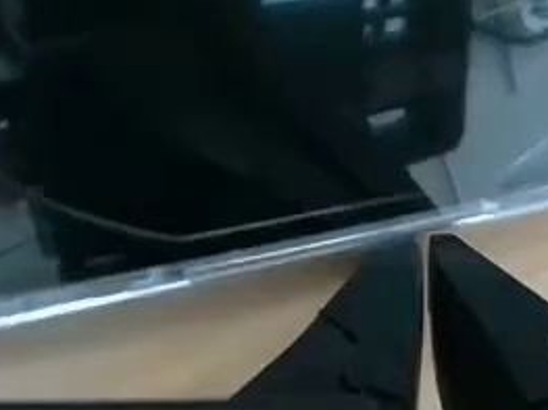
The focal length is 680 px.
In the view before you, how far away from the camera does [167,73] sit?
87mm

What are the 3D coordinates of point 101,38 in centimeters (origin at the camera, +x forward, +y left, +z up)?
(8.4, 2.1, 2.0)

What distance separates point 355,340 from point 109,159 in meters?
0.041

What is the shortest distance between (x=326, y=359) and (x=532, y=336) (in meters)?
0.022

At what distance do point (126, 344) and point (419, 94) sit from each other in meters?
0.056

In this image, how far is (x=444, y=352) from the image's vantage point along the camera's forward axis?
0.090 m

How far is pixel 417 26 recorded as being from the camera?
0.092 meters

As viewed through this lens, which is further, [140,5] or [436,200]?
[436,200]

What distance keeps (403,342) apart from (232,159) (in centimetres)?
3.8

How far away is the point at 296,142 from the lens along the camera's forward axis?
0.313 ft

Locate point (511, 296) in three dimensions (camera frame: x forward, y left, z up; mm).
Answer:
(79, -28, -11)

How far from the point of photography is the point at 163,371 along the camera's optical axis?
0.353ft

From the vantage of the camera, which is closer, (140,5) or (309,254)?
(140,5)

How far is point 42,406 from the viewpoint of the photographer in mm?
38

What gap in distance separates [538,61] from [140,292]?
68mm

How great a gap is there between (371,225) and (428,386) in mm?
36

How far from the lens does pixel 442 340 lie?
0.091 meters

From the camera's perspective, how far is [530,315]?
0.241 ft

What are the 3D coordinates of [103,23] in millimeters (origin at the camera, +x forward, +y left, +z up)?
(83, 20, 22)

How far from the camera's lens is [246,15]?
8.6cm
